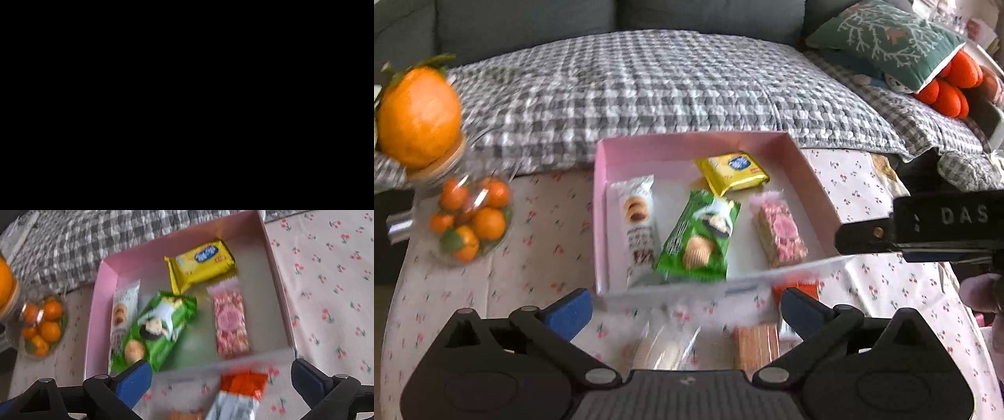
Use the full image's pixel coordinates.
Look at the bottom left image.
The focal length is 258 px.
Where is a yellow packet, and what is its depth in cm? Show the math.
Location: (203, 264)
Edges: (169, 276), (232, 255)
Size in the image = sqrt((232 - 169)^2 + (276 - 255)^2) = 66 px
True size: about 8.5 cm
Distance = focal length * true size / size in the image = 258 * 8.5 / 66 = 33.2 cm
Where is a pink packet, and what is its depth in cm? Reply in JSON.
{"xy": [230, 323], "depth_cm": 27.0}
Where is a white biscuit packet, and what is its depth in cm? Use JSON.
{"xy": [123, 309], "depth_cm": 32.4}
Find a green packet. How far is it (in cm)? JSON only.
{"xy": [153, 328], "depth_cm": 26.5}
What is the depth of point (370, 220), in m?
0.322
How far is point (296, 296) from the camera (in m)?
0.298
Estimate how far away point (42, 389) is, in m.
0.071
